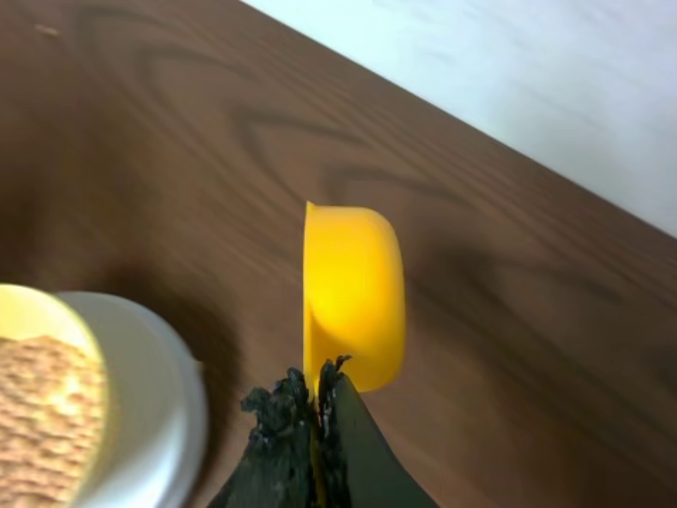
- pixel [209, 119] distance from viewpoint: 353 millimetres
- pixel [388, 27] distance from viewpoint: 342 millimetres
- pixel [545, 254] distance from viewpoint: 322 millimetres
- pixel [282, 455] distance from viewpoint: 66 millimetres
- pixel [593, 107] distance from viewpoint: 298 millimetres
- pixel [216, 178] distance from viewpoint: 331 millimetres
